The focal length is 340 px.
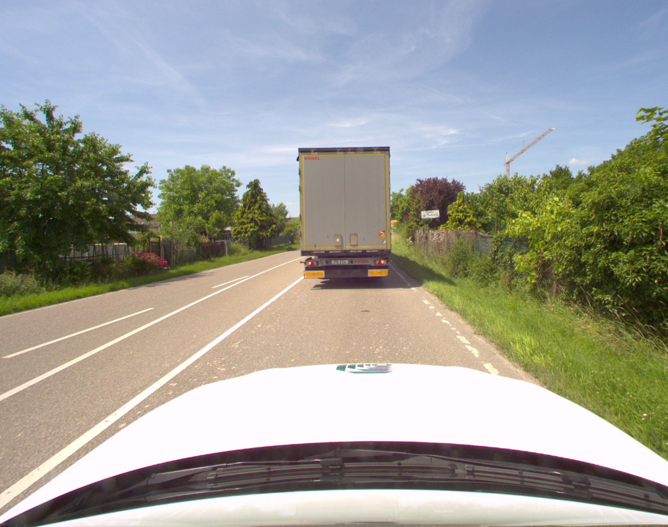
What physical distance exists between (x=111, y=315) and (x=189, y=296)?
2.17 metres

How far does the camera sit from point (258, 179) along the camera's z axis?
121 ft

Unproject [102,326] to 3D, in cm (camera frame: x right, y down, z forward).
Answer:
(-402, 107, 643)

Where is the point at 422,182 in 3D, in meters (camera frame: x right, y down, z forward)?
(9.32, -8.32, 34.29)

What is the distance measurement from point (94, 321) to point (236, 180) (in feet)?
165

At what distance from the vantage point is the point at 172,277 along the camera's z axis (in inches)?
623

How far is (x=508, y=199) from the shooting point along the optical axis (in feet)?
51.1

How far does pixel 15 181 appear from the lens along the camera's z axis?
12.9m

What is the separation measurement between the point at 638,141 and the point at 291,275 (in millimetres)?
10978

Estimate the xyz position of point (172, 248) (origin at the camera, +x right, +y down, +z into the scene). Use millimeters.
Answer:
(-9811, -1016, 21723)

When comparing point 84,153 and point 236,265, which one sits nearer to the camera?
point 84,153

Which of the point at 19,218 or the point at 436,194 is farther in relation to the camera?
the point at 436,194

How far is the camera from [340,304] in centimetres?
753

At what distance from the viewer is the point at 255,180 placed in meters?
36.7

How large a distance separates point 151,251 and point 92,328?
48.4 ft

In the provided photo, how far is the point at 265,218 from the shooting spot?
35420 mm

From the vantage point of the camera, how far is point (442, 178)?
3551cm

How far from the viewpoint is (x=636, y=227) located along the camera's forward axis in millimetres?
3807

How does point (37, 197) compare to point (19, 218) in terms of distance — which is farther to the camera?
point (19, 218)

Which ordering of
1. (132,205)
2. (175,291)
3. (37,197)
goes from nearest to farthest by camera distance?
(175,291), (37,197), (132,205)

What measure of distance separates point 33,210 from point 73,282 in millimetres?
2739

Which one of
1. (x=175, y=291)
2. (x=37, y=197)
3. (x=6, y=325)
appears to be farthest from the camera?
(x=37, y=197)

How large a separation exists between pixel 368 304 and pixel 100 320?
5.22 metres
